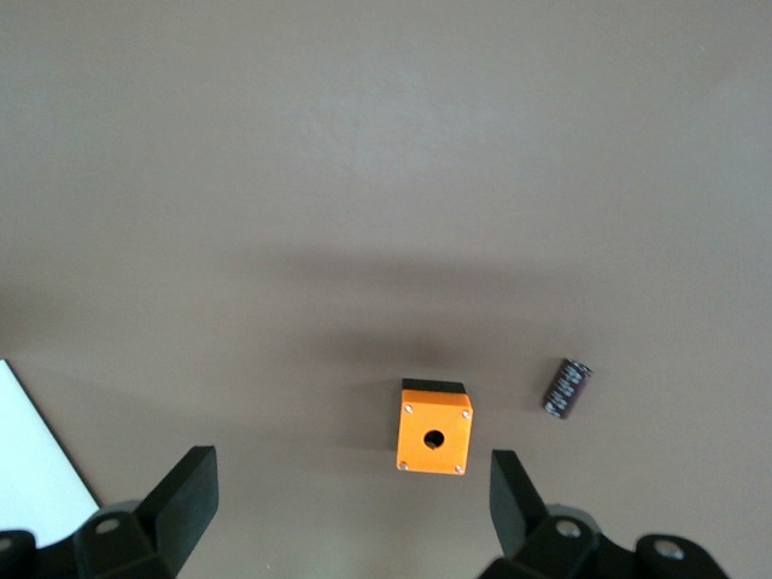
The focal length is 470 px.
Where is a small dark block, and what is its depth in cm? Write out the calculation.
Position in the image: (566, 386)
Edge pixels: (552, 415), (578, 364)
Span in the image = sqrt((578 - 552)^2 + (415 - 364)^2) = 57 px
Physical span ≈ 6.3 cm
Depth = focal length * physical span / span in the image = 470 * 6.3 / 57 = 51.9 cm
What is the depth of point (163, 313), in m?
0.518
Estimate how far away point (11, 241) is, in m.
0.504
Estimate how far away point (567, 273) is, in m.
0.496
